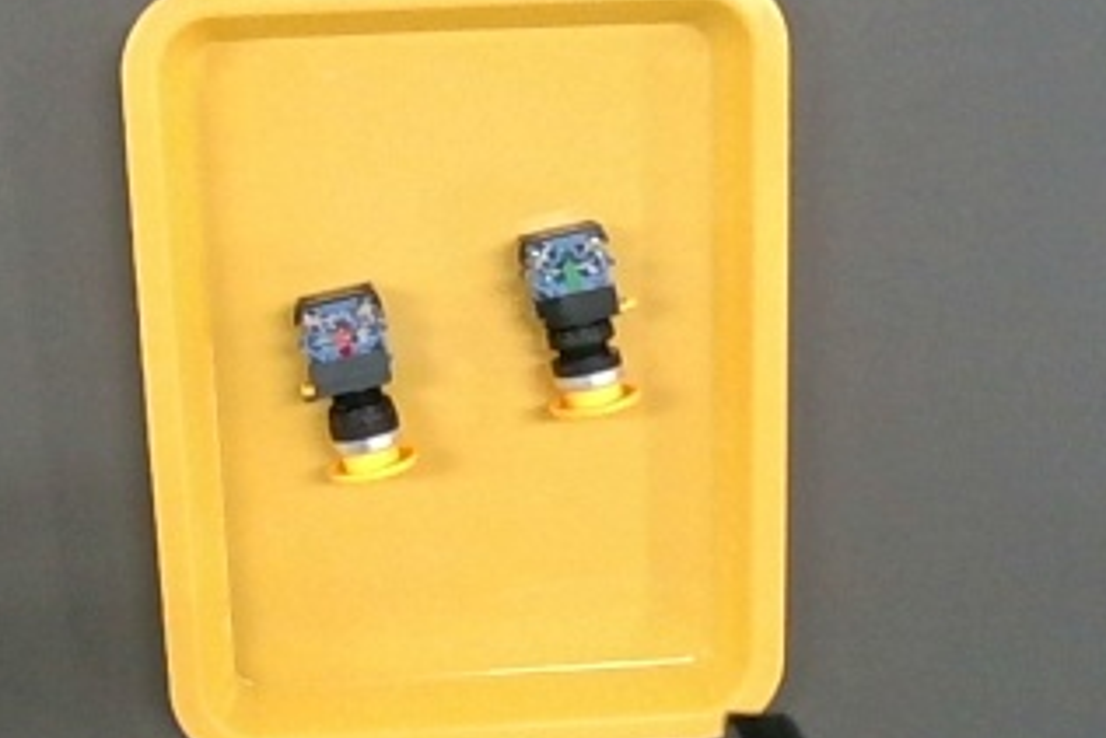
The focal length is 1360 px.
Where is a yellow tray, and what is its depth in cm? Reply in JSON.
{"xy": [561, 585], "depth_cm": 60.1}
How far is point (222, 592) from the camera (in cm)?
58.8
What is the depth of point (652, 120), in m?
0.566
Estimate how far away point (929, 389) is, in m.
0.594
